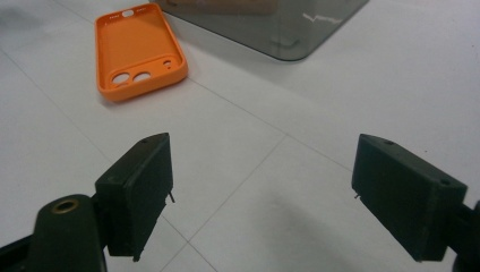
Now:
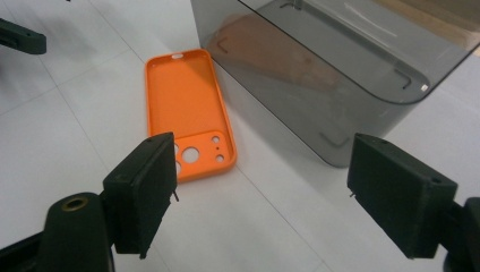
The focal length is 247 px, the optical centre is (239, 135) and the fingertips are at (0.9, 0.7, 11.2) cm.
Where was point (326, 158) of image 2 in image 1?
[278, 54]
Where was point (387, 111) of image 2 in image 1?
out of view
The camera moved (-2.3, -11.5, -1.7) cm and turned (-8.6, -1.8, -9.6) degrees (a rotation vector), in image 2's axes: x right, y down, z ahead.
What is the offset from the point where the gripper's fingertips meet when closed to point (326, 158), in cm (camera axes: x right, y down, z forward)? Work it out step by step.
Same point in image 1: (278, 54)
Lens distortion: small
Without the rotation = (278, 54) rotated by (8.6, 1.8, 9.6) degrees = (306, 19)
Disparity in y = 19 − 158 = -139 px
Pixels from centre = 19 − 135 = -116 px
Depth = (focal length × move down − pixels from centre × move ahead) ÷ disparity = (247 × (-11.5) − (-116) × (-1.7)) ÷ (-139) = (-2840.5 − 197.2) ÷ (-139) = -3037.7 ÷ (-139) = 21.9 cm
Right of the camera = (x − centre x) × depth ÷ focal length = (326 − 239) × 21.9 ÷ 247 = 7.7 cm
Down from the camera = (y − centre y) × depth ÷ focal length = (158 − 135) × 21.9 ÷ 247 = 2.0 cm
Offset = (right, down, depth) − fingertips = (7.7, 2.0, 21.9) − (0.9, 0.7, 11.2) = (6.8, 1.3, 10.7) cm
Between the fingers? no
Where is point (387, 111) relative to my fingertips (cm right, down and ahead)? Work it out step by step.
Same point in image 1: out of view, so can't triangulate
Estimated depth ≈ 13.7 cm
Right of the camera = (x − centre x) × depth ÷ focal length = (387 − 239) × 13.7 ÷ 247 = 8.2 cm
Down from the camera = (y − centre y) × depth ÷ focal length = (111 − 135) × 13.7 ÷ 247 = -1.3 cm
Offset = (right, down, depth) − fingertips = (8.2, -1.3, 13.7) − (0.9, 0.7, 11.2) = (7.3, -2.0, 2.5) cm
Between the fingers? no
